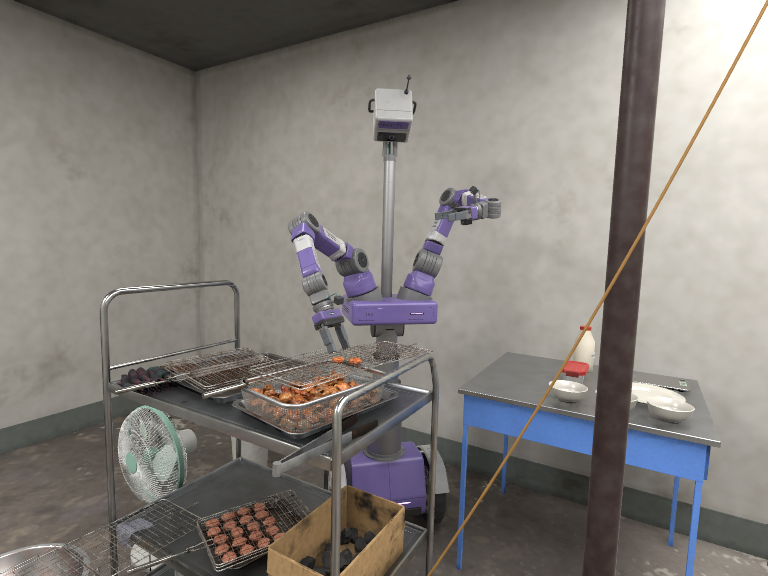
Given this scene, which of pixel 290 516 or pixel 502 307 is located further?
pixel 502 307

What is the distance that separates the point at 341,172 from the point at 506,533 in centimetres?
228.8

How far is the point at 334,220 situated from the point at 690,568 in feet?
8.131

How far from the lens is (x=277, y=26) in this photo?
2.805 meters

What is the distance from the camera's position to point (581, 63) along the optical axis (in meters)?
2.163

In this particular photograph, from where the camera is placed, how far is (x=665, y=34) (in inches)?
78.03

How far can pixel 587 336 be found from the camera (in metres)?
2.000

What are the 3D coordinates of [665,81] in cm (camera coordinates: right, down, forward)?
(127.9, -93.8, 199.5)

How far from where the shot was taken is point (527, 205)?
2347 mm

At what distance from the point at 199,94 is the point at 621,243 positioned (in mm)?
3684

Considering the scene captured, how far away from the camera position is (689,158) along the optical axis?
1.973 meters

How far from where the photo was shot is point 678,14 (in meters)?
1.952

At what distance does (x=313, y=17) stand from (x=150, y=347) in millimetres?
2659

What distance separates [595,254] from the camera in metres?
2.198

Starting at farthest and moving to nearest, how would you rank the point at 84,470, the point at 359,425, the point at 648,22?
the point at 84,470 > the point at 359,425 > the point at 648,22

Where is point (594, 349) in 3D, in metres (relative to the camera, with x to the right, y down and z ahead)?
(0.966, 0.282, 2.015)

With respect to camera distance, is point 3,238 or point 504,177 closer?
point 504,177

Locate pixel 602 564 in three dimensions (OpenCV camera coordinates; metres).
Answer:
(0.475, 0.602, 0.956)

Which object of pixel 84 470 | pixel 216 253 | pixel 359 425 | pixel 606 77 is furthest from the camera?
pixel 216 253

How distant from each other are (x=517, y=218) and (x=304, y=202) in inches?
59.36

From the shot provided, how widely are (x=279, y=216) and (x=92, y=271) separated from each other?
1333 millimetres

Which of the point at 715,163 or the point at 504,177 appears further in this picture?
the point at 504,177

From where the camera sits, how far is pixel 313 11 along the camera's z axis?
8.559ft
